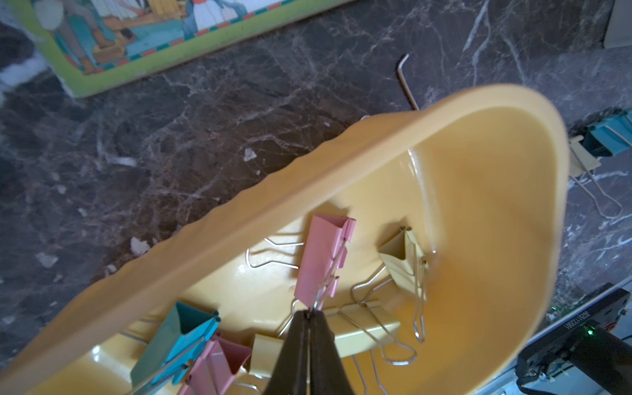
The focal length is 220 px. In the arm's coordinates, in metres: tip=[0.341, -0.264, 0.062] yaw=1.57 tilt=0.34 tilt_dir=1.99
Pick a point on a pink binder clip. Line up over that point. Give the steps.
Pink binder clip: at (321, 259)
Spot straight below the gripper: (286, 261)
Error right in the image ≈ 0.015 m
Error up in the image ≈ 0.010 m
Image right, in the arm's axes = (cos(yaw), sin(yaw)) = (cos(1.57), sin(1.57)) = (0.001, 1.000)
Image up, in the arm's axes = (-sin(yaw), cos(yaw)) = (-1.000, 0.001)
Move = error right × image right + error up × image up = 0.015 × (0.001, 1.000) + 0.010 × (-1.000, 0.001) = (-0.010, 0.015) m
Goal = tip + move = (0.341, -0.264) + (-0.010, 0.015) = (0.331, -0.249) m
Length of the move = √((-0.010)² + 0.015²) = 0.018 m
Already lined up (within 0.02 m)? 0.018 < 0.02, so yes
